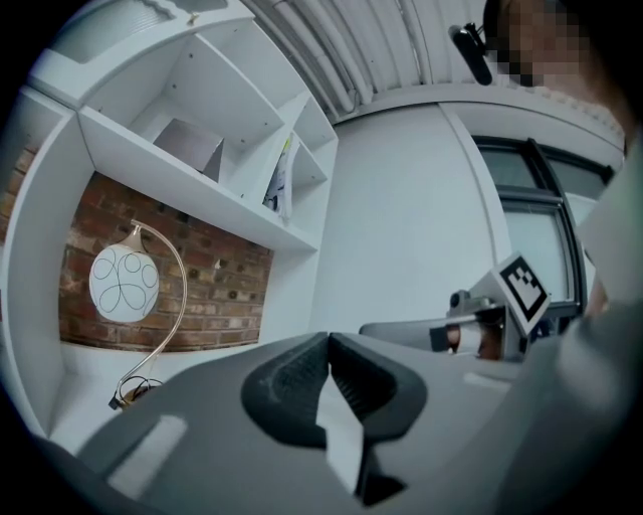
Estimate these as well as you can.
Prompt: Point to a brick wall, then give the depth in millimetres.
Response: (222, 293), 512 mm

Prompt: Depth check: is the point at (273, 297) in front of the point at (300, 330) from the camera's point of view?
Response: no

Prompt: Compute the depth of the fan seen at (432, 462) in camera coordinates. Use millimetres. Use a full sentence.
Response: I don't see the fan anywhere in the frame.

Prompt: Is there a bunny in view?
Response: no

